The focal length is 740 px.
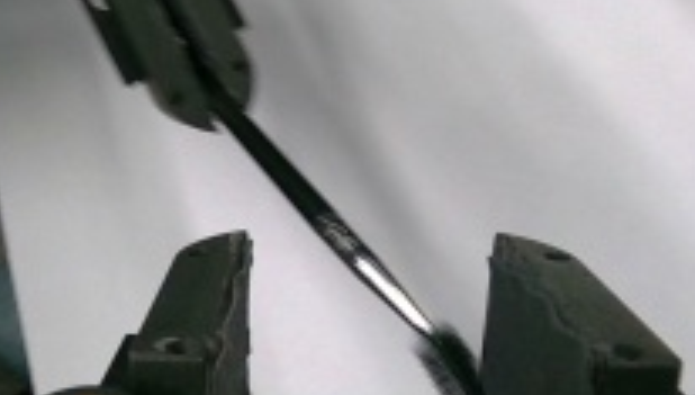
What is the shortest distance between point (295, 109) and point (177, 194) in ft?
0.175

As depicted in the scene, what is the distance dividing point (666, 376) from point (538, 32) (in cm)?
21.9

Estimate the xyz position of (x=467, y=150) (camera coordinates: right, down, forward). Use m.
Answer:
(0.039, -0.015, 0.249)

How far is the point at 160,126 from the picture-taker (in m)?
0.277

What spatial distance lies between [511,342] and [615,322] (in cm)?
1.7

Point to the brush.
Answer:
(325, 227)

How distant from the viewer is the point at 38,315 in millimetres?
239

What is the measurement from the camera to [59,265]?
0.819ft

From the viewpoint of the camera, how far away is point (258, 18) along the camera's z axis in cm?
30.1

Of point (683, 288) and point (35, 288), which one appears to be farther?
point (35, 288)

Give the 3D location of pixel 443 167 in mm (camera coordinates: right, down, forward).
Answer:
(31, -10, 247)

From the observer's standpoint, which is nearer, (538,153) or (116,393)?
(116,393)

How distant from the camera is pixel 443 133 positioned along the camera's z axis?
0.254 metres

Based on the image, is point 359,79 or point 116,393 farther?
point 359,79

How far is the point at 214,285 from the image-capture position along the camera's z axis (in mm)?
85

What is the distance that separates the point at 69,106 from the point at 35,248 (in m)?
0.066

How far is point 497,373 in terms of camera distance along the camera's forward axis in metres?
0.097

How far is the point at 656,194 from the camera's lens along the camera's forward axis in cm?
22.9
